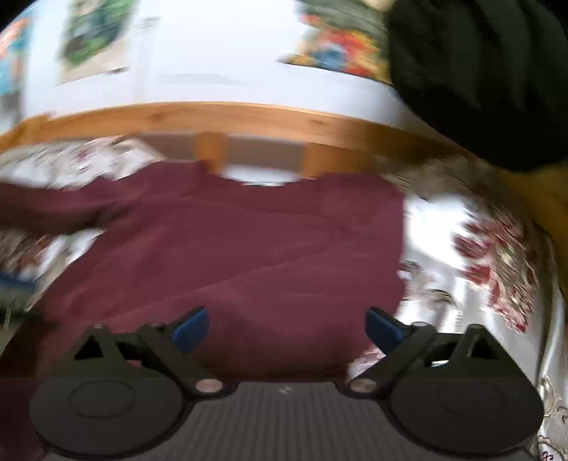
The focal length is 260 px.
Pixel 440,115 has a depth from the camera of 20.7 cm.
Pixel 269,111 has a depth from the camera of 39.7 cm.
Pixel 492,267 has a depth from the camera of 22.7 cm.
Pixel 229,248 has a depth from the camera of 27.6 cm.
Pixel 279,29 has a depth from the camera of 37.6 cm.
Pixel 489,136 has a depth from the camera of 18.6 cm.
